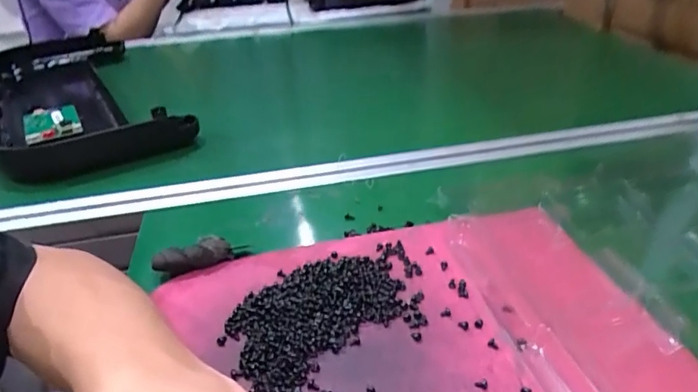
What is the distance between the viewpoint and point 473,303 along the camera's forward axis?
1.055ft

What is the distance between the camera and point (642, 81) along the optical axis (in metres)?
1.172

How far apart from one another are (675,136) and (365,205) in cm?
33.5

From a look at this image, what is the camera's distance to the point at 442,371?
280mm

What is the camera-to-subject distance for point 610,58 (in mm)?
1101

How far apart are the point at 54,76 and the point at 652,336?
2.867 feet

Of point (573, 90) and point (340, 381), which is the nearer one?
point (340, 381)

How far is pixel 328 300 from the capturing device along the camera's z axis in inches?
12.63

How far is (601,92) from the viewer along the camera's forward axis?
45.52 inches

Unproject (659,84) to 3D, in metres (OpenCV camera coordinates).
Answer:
(0.726, -0.260, 1.188)

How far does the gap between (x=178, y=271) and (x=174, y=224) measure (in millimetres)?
104

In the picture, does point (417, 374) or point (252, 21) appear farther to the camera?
point (252, 21)

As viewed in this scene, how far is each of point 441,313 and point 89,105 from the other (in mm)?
622

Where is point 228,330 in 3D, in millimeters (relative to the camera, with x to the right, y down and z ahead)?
(-73, 82, 310)

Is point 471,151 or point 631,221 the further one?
point 471,151

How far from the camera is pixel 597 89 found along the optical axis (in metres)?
1.151

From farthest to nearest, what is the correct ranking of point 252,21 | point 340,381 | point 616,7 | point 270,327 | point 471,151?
point 616,7
point 252,21
point 471,151
point 270,327
point 340,381

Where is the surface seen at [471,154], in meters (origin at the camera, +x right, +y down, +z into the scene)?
(0.124, -0.042, 0.516)

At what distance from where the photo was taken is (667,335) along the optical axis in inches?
11.74

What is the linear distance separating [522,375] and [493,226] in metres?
0.131

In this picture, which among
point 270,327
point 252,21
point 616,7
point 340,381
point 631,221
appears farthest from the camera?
point 616,7

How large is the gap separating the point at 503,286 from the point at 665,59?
3.565 ft

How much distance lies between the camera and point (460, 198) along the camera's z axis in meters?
0.424
